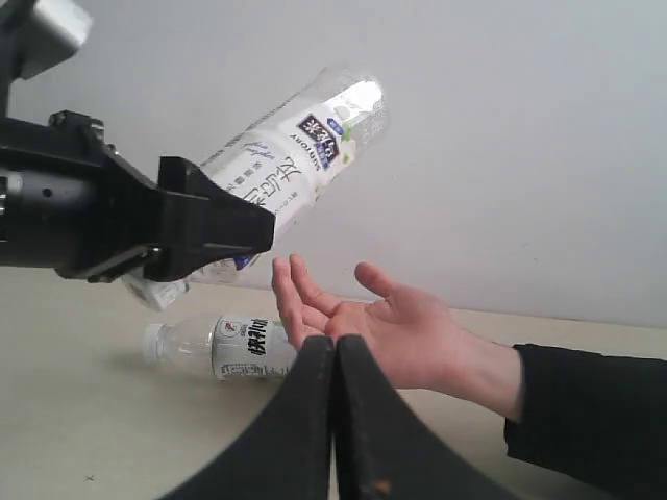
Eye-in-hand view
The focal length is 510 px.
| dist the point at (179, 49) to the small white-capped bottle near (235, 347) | 40 cm |
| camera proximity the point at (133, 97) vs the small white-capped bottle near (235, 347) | The small white-capped bottle near (235, 347) |
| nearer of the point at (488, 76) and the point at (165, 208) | The point at (165, 208) |
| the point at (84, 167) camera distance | 21 cm |
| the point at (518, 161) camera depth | 62 cm |
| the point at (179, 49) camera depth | 68 cm |
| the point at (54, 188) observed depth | 20 cm |
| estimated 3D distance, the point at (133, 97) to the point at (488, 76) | 47 cm |
